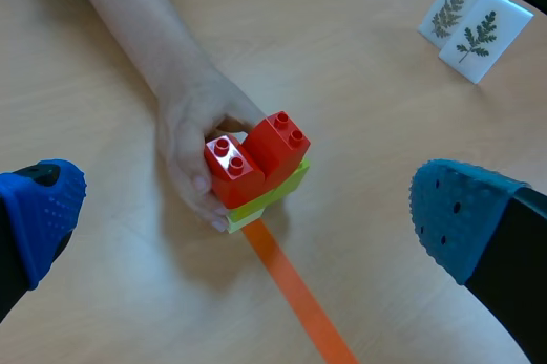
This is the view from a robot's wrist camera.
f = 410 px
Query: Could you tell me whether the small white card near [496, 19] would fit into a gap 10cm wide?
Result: Yes.
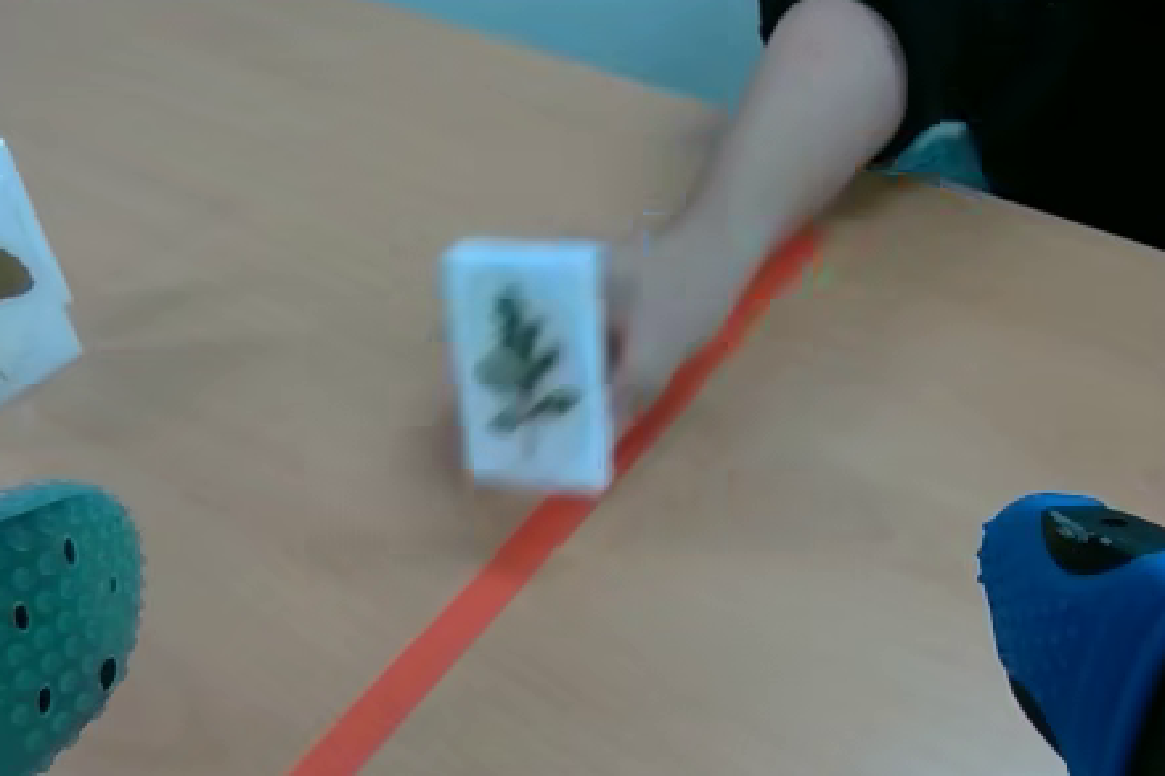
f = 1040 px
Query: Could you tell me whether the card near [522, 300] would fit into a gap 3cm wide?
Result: No.
